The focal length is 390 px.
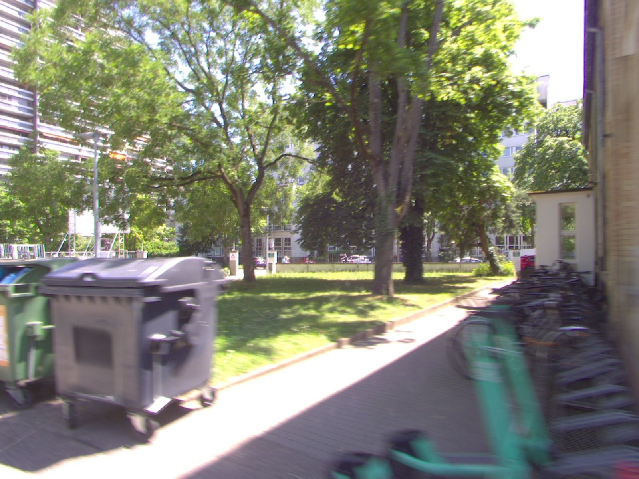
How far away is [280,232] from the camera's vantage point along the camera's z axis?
5929 centimetres

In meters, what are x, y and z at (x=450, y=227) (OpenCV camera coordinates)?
(7.48, -0.66, 22.09)

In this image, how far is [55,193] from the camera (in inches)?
559

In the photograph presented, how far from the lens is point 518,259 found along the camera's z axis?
92.8ft

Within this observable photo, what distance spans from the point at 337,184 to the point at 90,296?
1869 cm

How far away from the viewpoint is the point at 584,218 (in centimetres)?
1438

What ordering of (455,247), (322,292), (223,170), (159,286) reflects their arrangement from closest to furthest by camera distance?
(159,286)
(322,292)
(223,170)
(455,247)

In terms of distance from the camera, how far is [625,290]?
485cm

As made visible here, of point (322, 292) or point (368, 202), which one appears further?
point (368, 202)

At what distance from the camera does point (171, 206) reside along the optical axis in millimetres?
21576

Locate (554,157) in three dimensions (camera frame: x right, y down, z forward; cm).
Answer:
(1793, -602, 2926)

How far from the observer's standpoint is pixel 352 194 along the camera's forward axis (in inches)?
770

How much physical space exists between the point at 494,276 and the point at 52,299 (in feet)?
78.1

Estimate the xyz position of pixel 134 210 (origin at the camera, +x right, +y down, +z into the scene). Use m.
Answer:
(-7.93, -1.20, 17.24)

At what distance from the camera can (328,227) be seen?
63.7ft

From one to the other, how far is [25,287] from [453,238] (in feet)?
74.5

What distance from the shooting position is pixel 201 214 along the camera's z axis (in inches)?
932

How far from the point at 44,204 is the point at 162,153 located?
5.13 meters

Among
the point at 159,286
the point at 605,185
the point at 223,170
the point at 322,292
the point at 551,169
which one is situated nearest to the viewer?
the point at 159,286

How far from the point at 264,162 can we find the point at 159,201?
701 centimetres

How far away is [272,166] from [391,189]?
923 centimetres

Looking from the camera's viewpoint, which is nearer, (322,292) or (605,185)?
(605,185)

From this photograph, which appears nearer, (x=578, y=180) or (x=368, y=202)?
(x=368, y=202)
